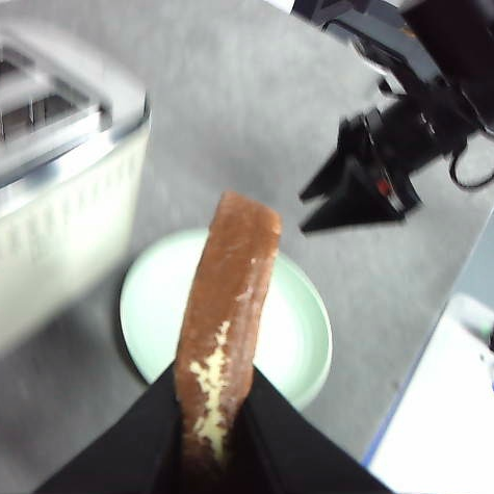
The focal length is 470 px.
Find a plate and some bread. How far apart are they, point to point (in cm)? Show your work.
Plate: pixel (292, 354), depth ≈ 45.7 cm
Bread: pixel (230, 285), depth ≈ 8.6 cm
Difference across the image ≈ 12.0 cm
Depth difference = 45.7 − 8.6 = 37.1 cm
Straight-line distance = √(difference across the image² + depth difference²) = √(12.0² + 37.1²) = 39.0 cm
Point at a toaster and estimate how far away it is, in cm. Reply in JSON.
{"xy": [3, 205], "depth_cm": 26.1}
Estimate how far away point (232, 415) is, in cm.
8.5
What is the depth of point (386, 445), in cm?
42.3
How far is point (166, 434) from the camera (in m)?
0.084
